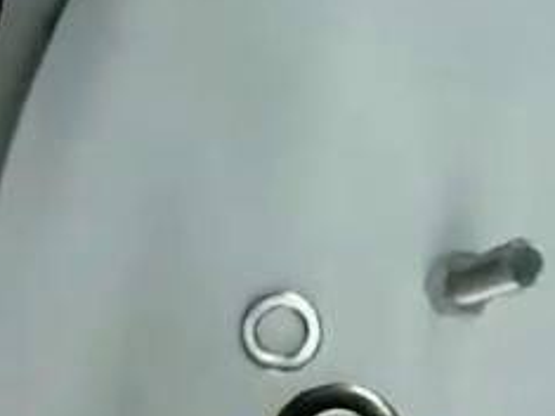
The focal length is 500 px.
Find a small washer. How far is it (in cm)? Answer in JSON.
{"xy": [286, 299], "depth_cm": 22.0}
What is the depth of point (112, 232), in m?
0.22
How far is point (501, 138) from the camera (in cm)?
25.3
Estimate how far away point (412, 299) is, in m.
0.23
